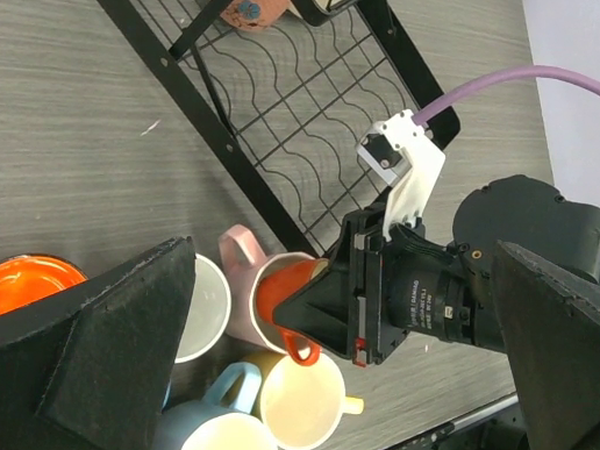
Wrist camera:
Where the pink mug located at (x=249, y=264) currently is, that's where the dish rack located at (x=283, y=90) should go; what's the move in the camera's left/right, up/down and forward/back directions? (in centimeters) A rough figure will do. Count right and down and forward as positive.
[-1, +17, -13]

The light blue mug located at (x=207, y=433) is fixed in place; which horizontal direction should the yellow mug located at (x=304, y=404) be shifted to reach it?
left

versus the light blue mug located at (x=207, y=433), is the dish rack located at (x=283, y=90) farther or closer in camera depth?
farther

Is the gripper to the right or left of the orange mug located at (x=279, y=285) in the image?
right

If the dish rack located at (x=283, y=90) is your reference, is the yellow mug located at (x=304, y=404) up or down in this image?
down

